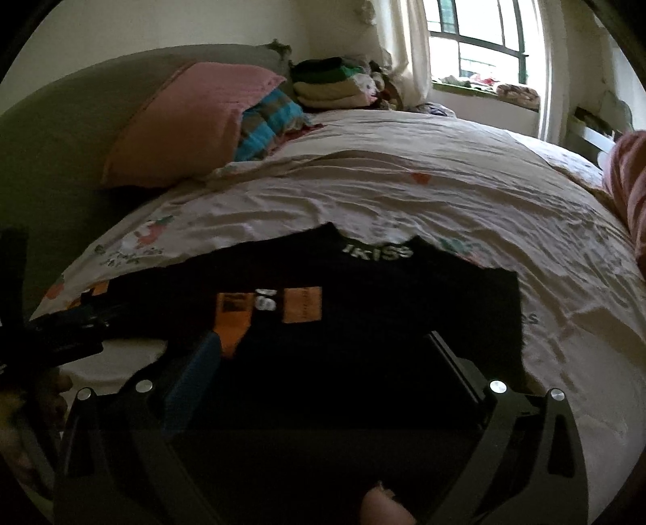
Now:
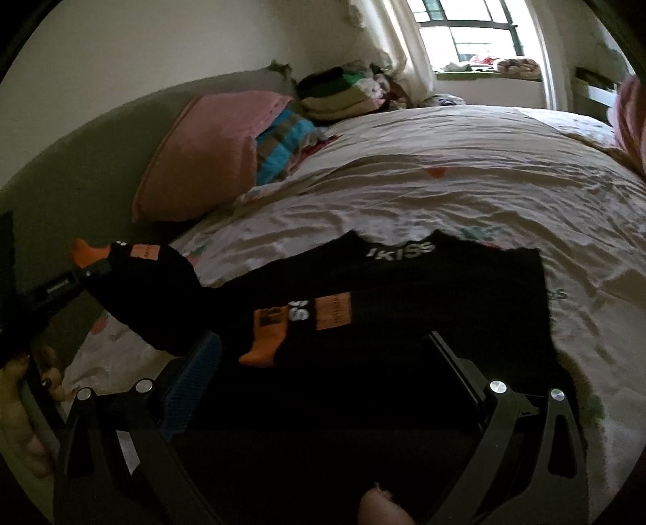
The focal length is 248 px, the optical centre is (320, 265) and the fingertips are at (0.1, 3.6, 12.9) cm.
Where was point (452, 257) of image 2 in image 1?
[430, 266]
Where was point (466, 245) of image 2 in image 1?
[445, 256]
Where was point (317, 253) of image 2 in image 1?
[290, 240]
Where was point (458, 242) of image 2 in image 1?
[437, 252]
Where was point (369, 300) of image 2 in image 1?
[340, 298]
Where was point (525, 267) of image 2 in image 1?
[502, 288]
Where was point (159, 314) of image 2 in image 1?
[116, 288]
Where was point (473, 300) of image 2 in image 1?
[447, 314]
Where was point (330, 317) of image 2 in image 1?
[298, 311]
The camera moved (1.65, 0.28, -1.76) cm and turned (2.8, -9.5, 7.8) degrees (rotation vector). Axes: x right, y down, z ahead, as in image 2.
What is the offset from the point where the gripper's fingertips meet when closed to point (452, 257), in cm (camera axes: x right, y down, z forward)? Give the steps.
Match in image 1: (430, 266)
Lens distortion: too large to triangulate
Depth by eye ≈ 28.2 cm
Right of the camera ≈ 16.7 cm
Down from the camera ≈ -1.0 cm
Offset = (right, down, depth) − fingertips = (16.7, -1.0, 28.2) − (0.1, 3.6, 12.9) = (16.6, -4.6, 15.3) cm
Would closing now pinch that exact spot? no
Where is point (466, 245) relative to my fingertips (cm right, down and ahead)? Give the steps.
Match in image 1: (445, 256)
Lens distortion: too large to triangulate
Depth by eye ≈ 28.4 cm
Right of the camera ≈ 19.1 cm
Down from the camera ≈ -2.5 cm
Offset = (right, down, depth) − fingertips = (19.1, -2.5, 28.4) − (0.1, 3.6, 12.9) = (19.0, -6.1, 15.5) cm
Would closing now pinch that exact spot? no
